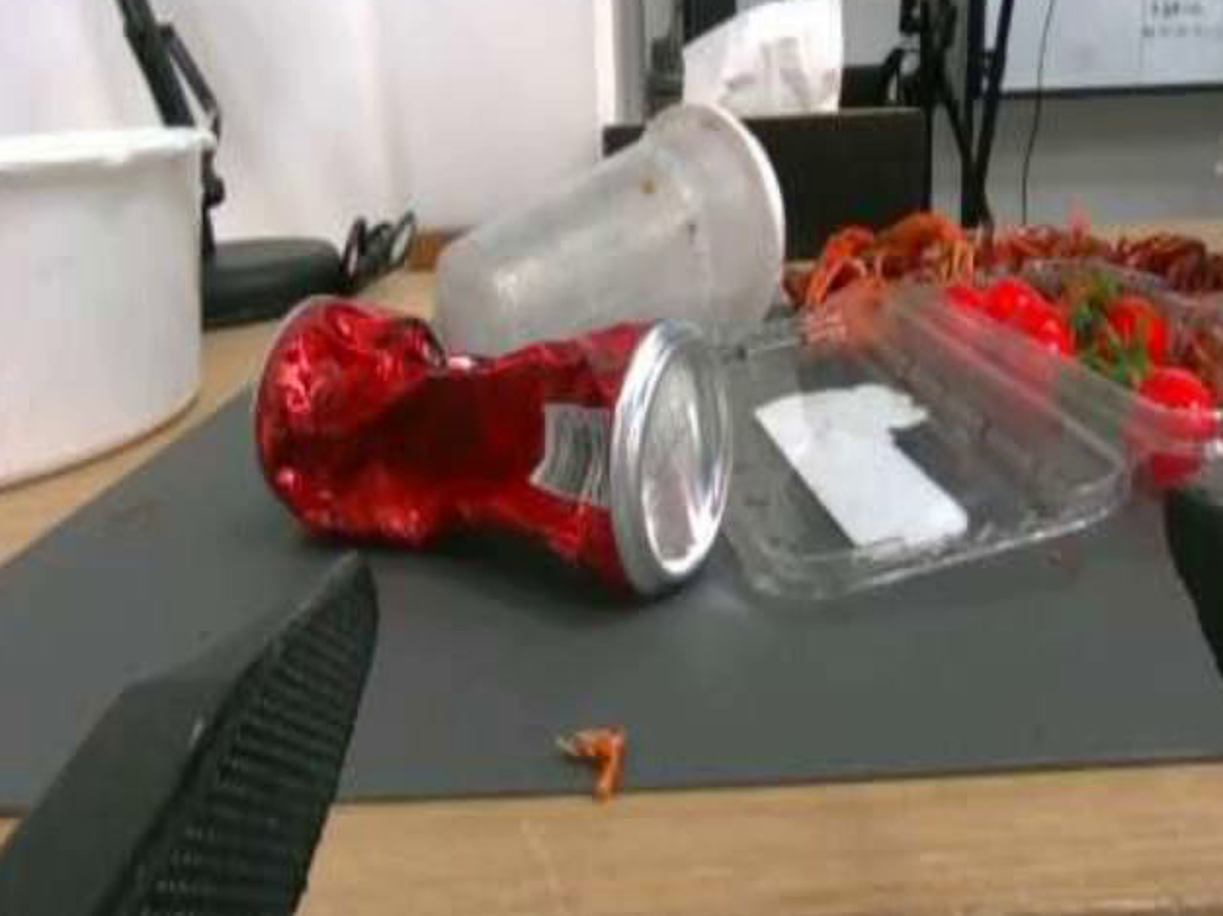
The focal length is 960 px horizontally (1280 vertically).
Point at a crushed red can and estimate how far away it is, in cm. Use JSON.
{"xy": [585, 442], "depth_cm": 24.2}
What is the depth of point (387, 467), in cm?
27.2
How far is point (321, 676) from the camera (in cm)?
10.3
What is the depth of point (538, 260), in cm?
36.7
